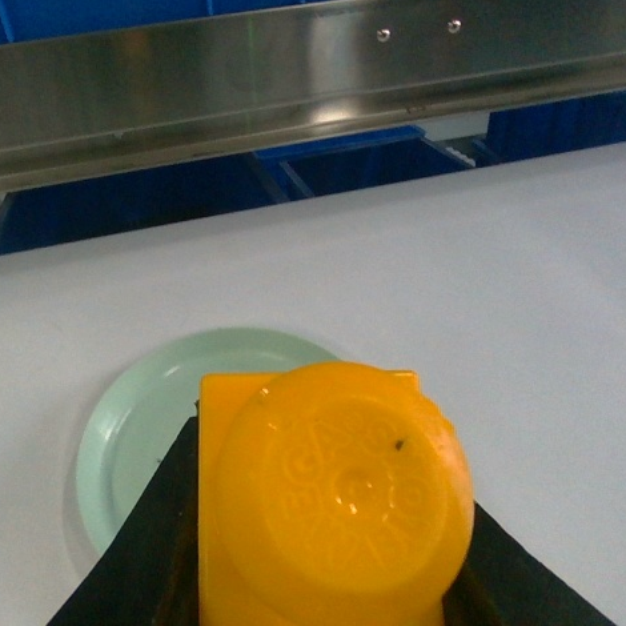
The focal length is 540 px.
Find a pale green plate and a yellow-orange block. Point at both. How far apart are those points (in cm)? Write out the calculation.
Pale green plate: at (160, 428), depth ≈ 33.5 cm
Yellow-orange block: at (334, 493), depth ≈ 6.0 cm
Gap across the image ≈ 7.7 cm
Depth gap = 33.5 - 6.0 = 27.5 cm
Straight-line distance = √(gap across the image² + depth gap²) = √(7.7² + 27.5²) = 28.6 cm
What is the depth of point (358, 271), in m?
0.439
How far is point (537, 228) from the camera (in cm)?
46.7
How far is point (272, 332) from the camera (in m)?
0.371
